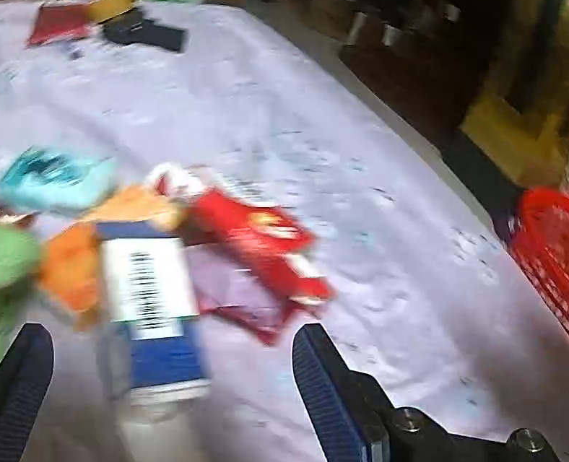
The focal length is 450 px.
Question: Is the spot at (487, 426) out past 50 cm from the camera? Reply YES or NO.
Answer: NO.

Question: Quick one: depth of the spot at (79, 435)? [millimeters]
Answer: 170 mm.

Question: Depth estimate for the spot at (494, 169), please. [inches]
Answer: 78.2 in.

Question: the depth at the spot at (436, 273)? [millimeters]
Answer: 319 mm.

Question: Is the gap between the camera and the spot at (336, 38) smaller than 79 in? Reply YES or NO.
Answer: NO.

